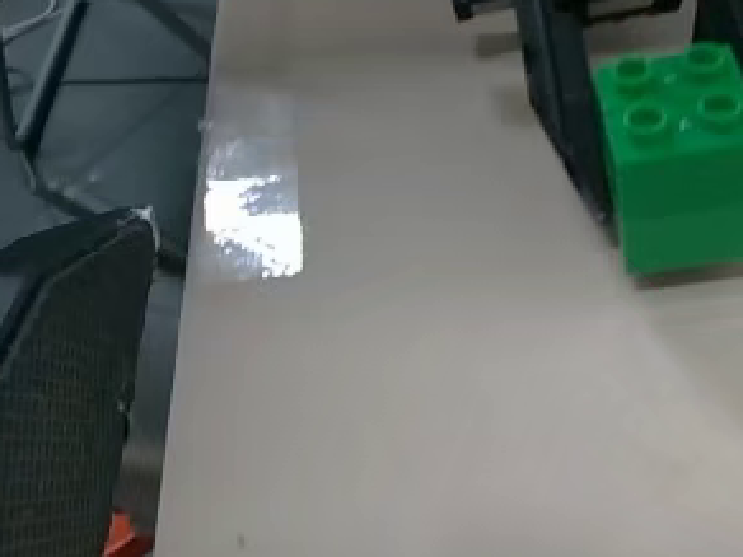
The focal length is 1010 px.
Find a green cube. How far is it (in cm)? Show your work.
Location: (683, 128)
Edges: (673, 55), (703, 266)
Span in the image = √((703 - 673)² + (266 - 55)²) = 213 px
True span ≈ 4.9 cm
Depth = focal length · true span / span in the image = 1010 · 4.9 / 213 = 23.2 cm
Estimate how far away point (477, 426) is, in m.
0.219
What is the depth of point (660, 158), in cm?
21.3
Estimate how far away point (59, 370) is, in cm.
7.5
